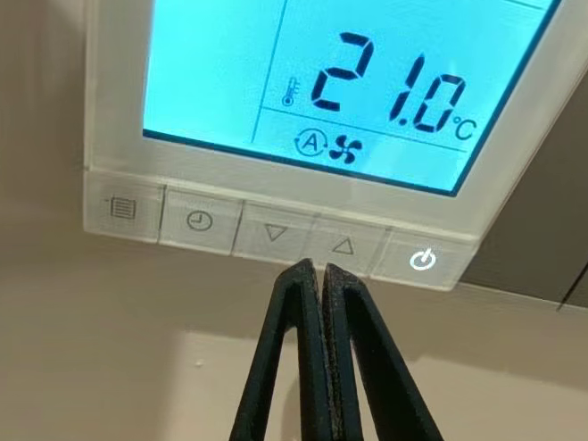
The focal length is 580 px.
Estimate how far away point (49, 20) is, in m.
0.11
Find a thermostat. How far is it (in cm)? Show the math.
Position in the image: (325, 104)
Endpoints: (86, 130), (547, 130)
Size in the image = 547 − 86 = 461 px
Actual size ≈ 8.7 cm
Distance from the camera = focal length × actual size ÷ size in the image = 580 × 8.7 ÷ 461 = 10.9 cm
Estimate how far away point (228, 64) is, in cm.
10.1
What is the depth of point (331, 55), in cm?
10.0
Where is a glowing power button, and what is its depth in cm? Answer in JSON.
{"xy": [424, 258], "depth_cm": 13.0}
